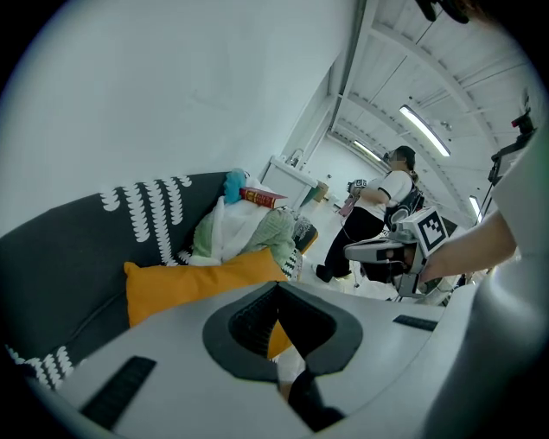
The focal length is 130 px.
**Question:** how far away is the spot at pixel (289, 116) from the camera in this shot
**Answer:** 92.6 cm

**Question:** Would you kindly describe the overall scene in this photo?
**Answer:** This is a wide-angle indoor view from a gripper, with its pale body and dark jaws in the foreground. A dark sofa with white markings stands against a plain wall, holding a cushion, some bundled fabric and a red box-like item. On the right, a person in a cap and someone's arm with a handheld device bearing a black-and-white marker can be seen under a white ceiling with long lights.

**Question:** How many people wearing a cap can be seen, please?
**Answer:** Just one.

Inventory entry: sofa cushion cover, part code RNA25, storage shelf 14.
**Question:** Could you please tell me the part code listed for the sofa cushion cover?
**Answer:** The part code listed for the sofa cushion cover is RNA25.

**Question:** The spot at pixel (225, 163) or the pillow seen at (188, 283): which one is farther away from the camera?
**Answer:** The spot at pixel (225, 163)

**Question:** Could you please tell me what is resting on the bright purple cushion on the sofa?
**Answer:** The bright cushion on the sofa is actually orange-yellow rather than purple.

